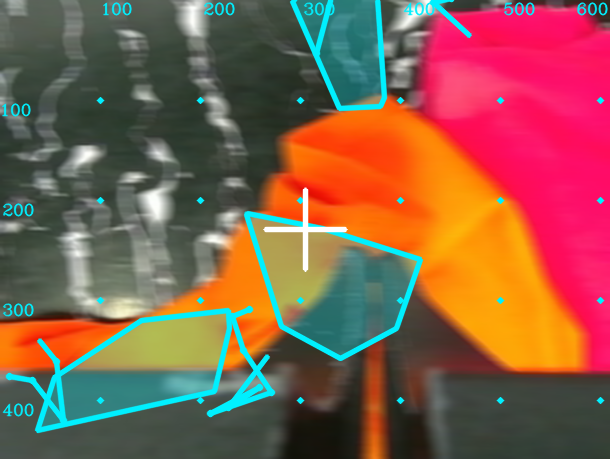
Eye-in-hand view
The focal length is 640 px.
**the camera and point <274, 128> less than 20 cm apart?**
Nope

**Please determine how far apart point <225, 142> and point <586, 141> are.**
19.2 cm

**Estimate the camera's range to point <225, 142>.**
36.1 cm

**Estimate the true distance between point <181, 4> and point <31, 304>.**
18.5 cm

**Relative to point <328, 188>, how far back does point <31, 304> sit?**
13.0 cm

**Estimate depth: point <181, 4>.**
36.4 cm

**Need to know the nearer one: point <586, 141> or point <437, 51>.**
Point <586, 141>

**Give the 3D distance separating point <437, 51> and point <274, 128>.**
9.9 cm

